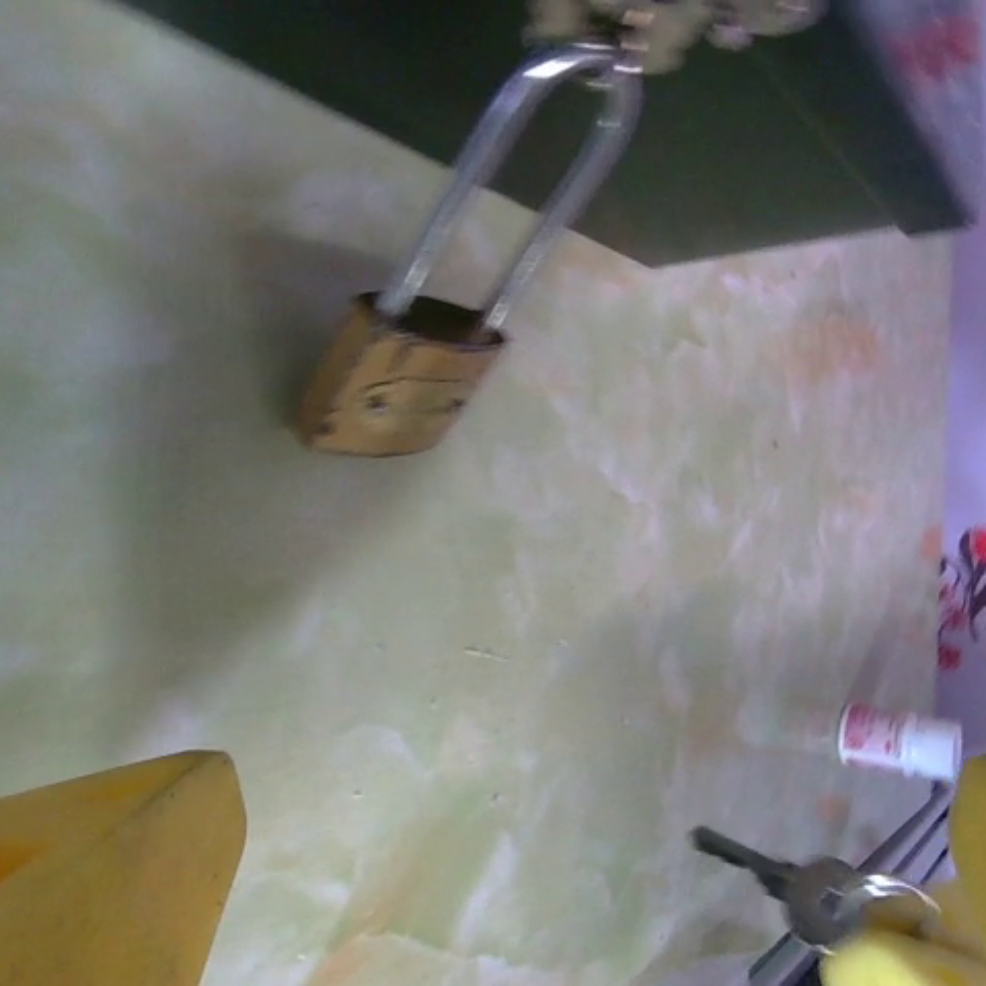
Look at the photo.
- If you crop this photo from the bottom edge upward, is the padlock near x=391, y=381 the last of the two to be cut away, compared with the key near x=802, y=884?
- Yes
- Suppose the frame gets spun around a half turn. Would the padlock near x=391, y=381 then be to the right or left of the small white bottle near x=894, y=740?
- Right
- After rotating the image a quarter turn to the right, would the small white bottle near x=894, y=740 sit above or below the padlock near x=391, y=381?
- Below
